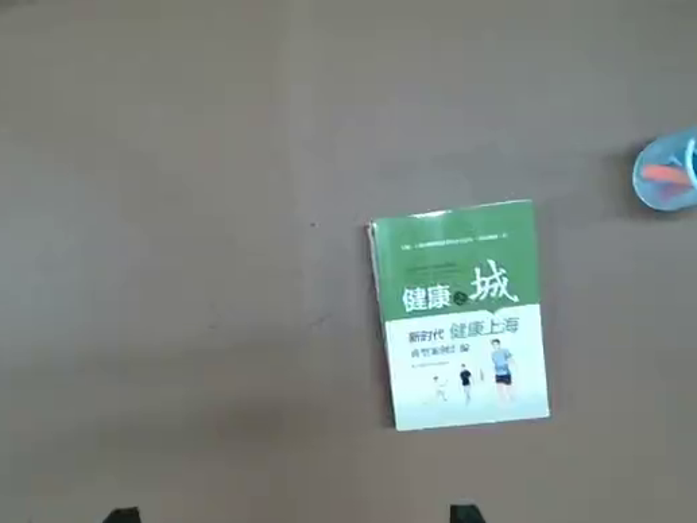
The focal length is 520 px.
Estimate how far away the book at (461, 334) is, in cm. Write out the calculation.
Real size ≈ 23.9 cm
Opposite edges: (449, 210), (470, 423)
Size in pixels = √((470 - 449)² + (423 - 210)²) = 214 px
Distance from the camera = focal length · real size / size in pixels = 520 · 23.9 / 214 = 58.1 cm
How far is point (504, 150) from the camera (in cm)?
59.7
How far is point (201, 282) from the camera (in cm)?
62.4
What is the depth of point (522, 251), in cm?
56.6
